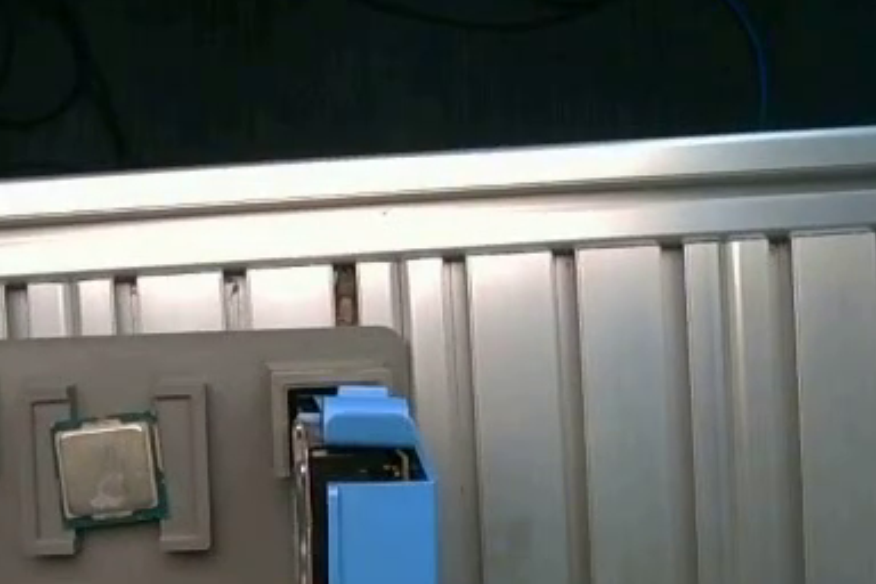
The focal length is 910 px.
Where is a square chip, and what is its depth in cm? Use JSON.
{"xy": [110, 461], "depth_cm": 30.9}
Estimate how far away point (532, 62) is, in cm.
114.4
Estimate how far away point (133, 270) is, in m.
0.329
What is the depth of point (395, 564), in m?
0.170
